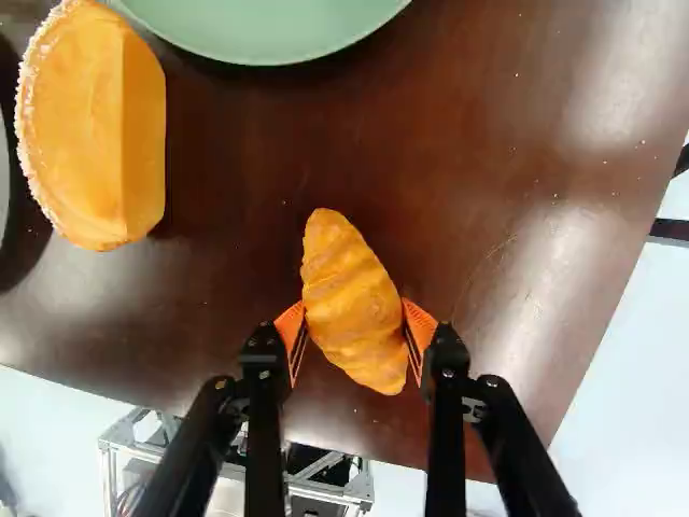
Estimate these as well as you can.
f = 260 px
What's the depth to the croissant at pixel column 354, row 307 (meters)? Use a full sentence.
=> From where the picture was taken, the croissant at pixel column 354, row 307 is about 0.156 m away.
From where this photo was taken, how far away is the surface at column 437, row 112 (meters)? Use a full sentence.
=> Along the camera's viewing axis, the surface at column 437, row 112 is 0.173 m out.
Say which is nearer to the lens: the surface at column 289, row 471 or the surface at column 249, row 239. Use a full sentence.
=> The nearer to the camera, of the surface at column 289, row 471 and the surface at column 249, row 239, is the surface at column 249, row 239.
The surface at column 94, row 61 closer than 0.07 m to the lens?
=> No
I want to know how far the surface at column 207, row 464 is from the camera. (in meters) Use a full sentence.
=> From the viewpoint of this photo, the surface at column 207, row 464 is 0.098 m away.
how far is the surface at column 221, row 270 from the croissant at pixel column 354, row 307 in real life
(in meters) Use a full sentence.
=> Going straight from the croissant at pixel column 354, row 307 to the surface at column 221, row 270 covers 0.114 m.
the depth at the surface at column 455, row 27 (meters)? Use a full sentence.
=> The scene depth at the surface at column 455, row 27 is 0.162 m.
Work out how far the surface at column 221, row 270 is from the camera's viewpoint. (in meters) Use a full sentence.
=> The distance between the lens and the surface at column 221, row 270 is 0.199 m.
